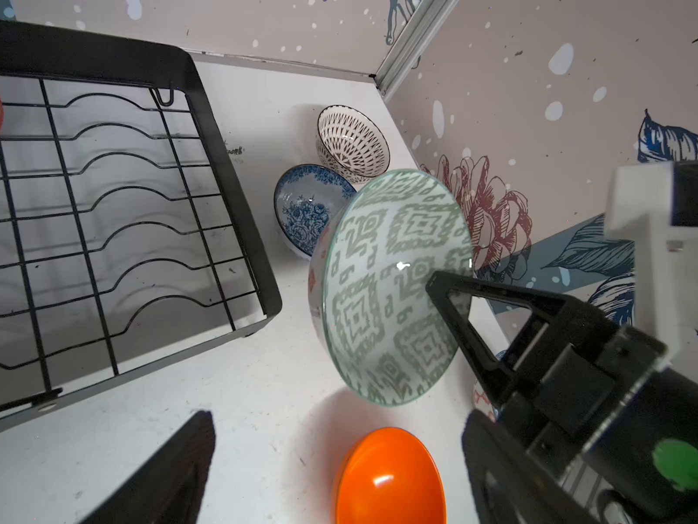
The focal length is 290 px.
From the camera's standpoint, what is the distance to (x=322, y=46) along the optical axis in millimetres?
519

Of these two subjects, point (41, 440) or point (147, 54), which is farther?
point (147, 54)

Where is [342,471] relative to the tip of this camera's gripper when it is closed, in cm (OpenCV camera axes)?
(-0.1, 11.4, 15.4)

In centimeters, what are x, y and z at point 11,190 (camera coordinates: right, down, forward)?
(-28.2, -5.6, 23.2)

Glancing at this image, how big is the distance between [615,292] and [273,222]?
48.9 centimetres

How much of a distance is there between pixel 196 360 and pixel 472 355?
0.233m

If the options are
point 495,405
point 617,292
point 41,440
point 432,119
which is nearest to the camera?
point 495,405

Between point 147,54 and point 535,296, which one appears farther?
point 147,54

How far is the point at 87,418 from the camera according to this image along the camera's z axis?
0.217 meters

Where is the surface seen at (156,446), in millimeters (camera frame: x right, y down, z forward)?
(-155, 137, 232)

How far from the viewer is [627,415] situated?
0.416 feet

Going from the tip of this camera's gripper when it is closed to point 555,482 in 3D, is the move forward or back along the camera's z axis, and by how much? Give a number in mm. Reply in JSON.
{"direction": "back", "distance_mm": 27}

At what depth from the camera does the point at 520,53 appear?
0.454 m

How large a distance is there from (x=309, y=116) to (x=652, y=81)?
436 millimetres

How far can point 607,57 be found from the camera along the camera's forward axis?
1.260 feet

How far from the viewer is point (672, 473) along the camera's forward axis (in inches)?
4.63

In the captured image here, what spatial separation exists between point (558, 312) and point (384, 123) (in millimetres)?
489

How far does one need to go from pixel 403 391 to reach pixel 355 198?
111 millimetres

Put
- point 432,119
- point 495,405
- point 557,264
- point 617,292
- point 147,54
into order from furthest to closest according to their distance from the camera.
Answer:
point 432,119, point 557,264, point 617,292, point 147,54, point 495,405

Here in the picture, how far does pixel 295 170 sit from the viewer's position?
33.4cm

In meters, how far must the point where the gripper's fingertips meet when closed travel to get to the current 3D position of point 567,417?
0.094

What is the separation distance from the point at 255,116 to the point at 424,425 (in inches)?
17.29

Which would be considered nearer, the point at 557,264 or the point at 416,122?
the point at 557,264

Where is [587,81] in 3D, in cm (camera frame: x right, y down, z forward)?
(31.9, -22.7, 40.4)

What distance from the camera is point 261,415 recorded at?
278 millimetres

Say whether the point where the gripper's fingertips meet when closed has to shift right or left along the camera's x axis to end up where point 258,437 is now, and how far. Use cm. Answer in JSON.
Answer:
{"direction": "left", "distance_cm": 7.9}

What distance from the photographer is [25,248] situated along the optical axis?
0.227 m
